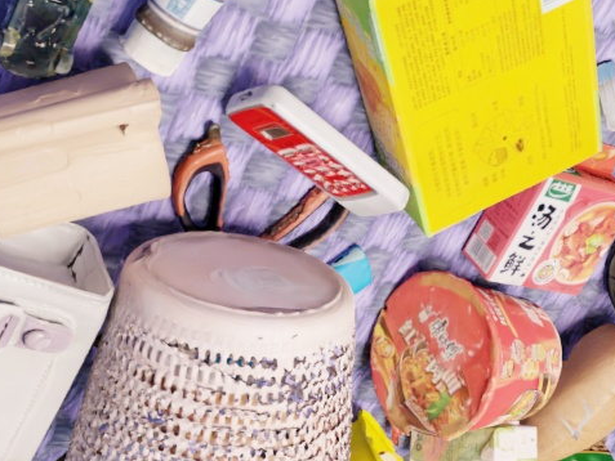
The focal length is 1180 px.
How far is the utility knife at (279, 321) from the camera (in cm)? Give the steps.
Opposite edges: (268, 241), (268, 410)
Real span across the line of sight: about 13.2 cm
Apparent span = 410 - 241 = 169 px
Distance from the camera = focal length * real span / apparent span = 1180 * 13.2 / 169 = 92.2 cm
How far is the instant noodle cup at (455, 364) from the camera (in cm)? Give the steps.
Opposite edges: (370, 354), (561, 354)
Real span across the line of sight: about 15.9 cm
Apparent span = 561 - 370 = 191 px
Distance from the camera = focal length * real span / apparent span = 1180 * 15.9 / 191 = 98.2 cm
